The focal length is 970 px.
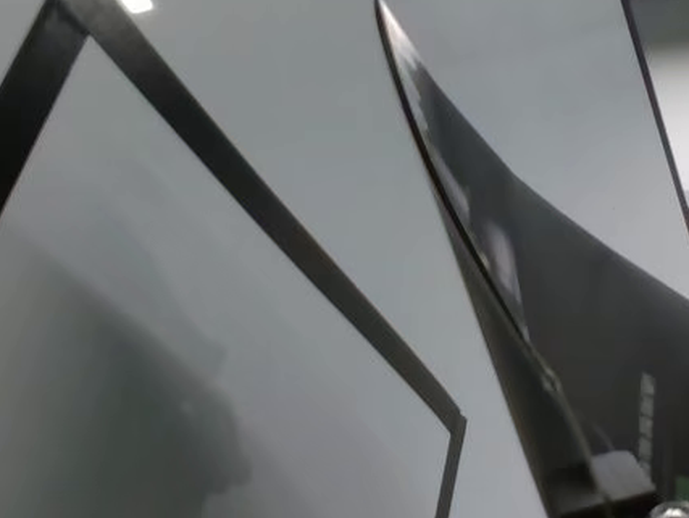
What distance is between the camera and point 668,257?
992 millimetres

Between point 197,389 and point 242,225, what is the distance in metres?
0.06

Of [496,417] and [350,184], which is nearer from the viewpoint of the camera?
[350,184]

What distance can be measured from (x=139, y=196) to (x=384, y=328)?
167 mm

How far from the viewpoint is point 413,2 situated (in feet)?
1.52

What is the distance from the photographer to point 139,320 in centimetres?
29.3

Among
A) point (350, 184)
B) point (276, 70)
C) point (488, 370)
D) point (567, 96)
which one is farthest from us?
point (567, 96)

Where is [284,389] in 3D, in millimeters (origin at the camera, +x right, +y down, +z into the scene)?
(-22, 49, 361)

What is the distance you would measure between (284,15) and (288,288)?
102 mm

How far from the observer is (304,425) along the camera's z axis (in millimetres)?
371

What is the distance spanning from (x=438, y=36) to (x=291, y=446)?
230 millimetres

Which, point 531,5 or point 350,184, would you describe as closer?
point 350,184

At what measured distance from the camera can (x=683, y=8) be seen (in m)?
2.34

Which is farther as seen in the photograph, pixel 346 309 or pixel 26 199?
pixel 346 309

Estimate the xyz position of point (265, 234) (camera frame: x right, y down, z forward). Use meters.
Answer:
(-0.029, -0.009, 0.353)

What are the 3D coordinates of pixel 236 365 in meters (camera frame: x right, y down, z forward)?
(-0.037, 0.037, 0.335)

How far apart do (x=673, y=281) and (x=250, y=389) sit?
0.77 metres

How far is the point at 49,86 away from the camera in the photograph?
268 mm

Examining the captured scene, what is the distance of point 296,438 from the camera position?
1.200 ft

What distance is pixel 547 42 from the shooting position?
2.143 ft

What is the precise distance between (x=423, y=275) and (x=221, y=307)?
0.16 m

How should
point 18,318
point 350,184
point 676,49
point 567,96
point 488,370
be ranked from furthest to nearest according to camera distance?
point 676,49, point 567,96, point 488,370, point 350,184, point 18,318

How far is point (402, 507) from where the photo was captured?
1.445 ft
